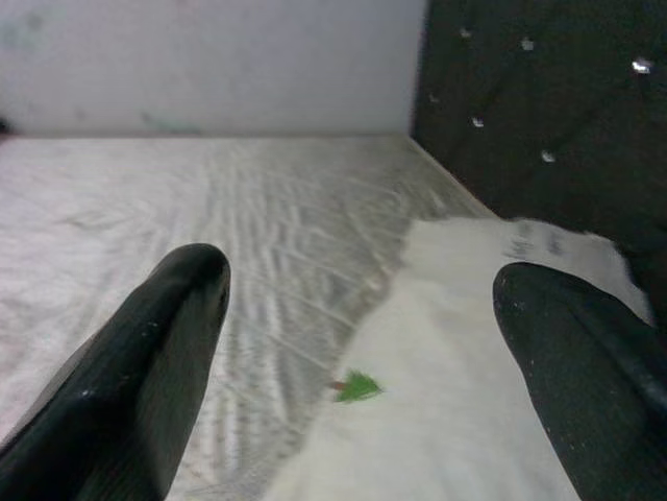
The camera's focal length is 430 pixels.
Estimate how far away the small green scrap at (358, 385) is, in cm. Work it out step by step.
True span ≈ 4.0 cm
Edge pixels: (335, 389), (376, 382)
Apparent span = √((376 - 335)² + (389 - 382)²) = 42 px
Distance = focal length · true span / apparent span = 430 · 4.0 / 42 = 41.0 cm
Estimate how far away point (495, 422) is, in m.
0.324
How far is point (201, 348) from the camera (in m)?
0.086
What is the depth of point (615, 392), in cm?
6.3
